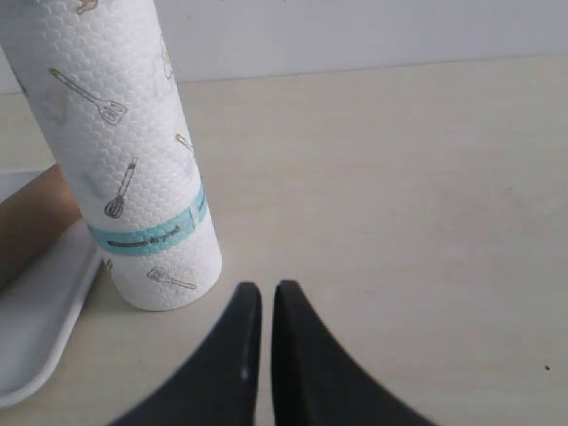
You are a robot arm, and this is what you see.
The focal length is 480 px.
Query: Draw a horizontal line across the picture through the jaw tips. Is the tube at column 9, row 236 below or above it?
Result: above
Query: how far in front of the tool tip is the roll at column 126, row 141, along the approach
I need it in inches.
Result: 6.1 in
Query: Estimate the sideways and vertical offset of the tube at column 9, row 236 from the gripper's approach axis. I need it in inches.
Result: 7.8 in to the left, then 3.7 in down
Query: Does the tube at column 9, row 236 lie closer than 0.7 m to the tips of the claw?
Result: yes
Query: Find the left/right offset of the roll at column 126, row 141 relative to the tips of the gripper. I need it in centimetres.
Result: 7.6 cm to the left
